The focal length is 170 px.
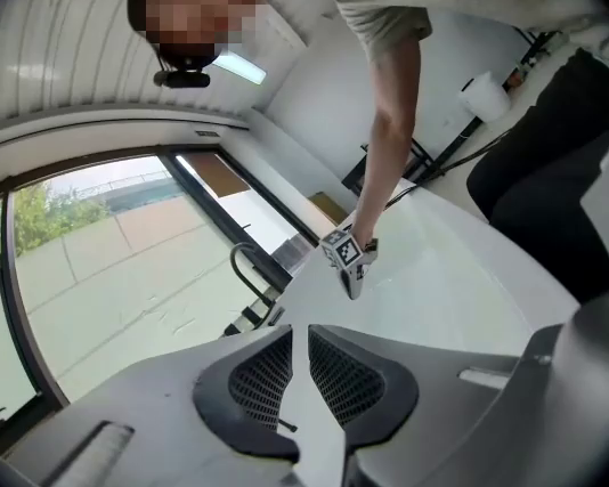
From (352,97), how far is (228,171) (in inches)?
80.30

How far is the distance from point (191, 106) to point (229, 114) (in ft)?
2.232

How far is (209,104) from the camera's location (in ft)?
5.734

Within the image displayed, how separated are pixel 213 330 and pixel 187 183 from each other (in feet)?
4.712

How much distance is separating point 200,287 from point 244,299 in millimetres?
343

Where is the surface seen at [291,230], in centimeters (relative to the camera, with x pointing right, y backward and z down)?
(-15.9, -207.9, -15.2)

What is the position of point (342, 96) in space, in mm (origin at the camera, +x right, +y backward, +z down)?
(574, -1946, -2077)

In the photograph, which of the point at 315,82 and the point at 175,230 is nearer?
the point at 175,230

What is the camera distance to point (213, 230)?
4.737 feet

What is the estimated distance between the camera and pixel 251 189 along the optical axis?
2116 millimetres

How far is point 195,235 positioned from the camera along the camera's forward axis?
1.296 m

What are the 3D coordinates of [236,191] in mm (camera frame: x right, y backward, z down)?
(-823, -1938, -636)

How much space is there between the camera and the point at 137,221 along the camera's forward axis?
101.0 cm

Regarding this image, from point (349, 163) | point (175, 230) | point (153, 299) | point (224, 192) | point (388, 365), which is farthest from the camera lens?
point (349, 163)

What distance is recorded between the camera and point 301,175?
2.421 meters

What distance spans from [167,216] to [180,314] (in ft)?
2.786

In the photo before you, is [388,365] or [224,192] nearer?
[388,365]

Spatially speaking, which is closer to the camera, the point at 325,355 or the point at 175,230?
the point at 325,355

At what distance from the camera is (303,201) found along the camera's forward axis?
214.9 cm

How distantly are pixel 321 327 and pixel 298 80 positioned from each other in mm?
3196

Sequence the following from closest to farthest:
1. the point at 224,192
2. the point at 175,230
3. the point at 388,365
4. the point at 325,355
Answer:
the point at 388,365
the point at 325,355
the point at 175,230
the point at 224,192

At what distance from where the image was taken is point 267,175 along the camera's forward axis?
2.172 m

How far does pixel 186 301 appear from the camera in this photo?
973mm
